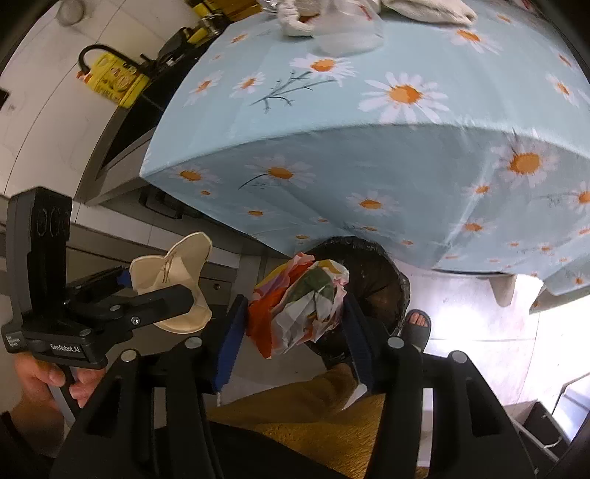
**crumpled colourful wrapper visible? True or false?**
true

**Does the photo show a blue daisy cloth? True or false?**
true

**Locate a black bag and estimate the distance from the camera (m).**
383,280, 0.446 metres

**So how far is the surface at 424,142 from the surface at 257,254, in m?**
1.077

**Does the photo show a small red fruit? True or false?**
false

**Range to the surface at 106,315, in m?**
0.082

